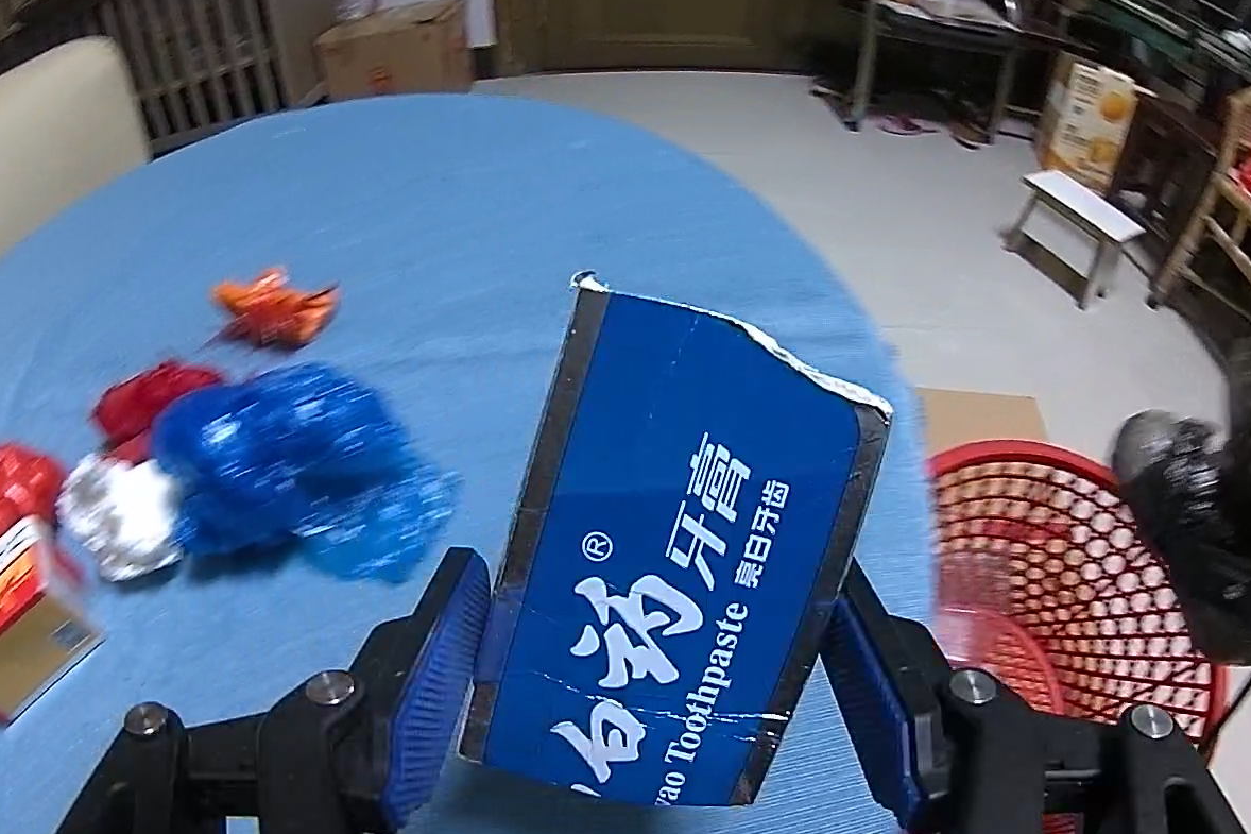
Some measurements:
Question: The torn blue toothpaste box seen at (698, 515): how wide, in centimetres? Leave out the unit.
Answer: 5

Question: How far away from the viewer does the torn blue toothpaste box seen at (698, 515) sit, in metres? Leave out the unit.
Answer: 0.10

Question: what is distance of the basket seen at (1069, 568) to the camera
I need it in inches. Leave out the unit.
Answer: 14

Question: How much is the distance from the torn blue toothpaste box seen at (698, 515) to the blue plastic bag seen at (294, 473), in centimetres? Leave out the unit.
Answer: 18

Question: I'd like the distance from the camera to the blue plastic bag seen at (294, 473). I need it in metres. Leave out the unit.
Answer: 0.21

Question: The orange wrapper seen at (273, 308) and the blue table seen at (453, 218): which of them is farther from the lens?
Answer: blue table

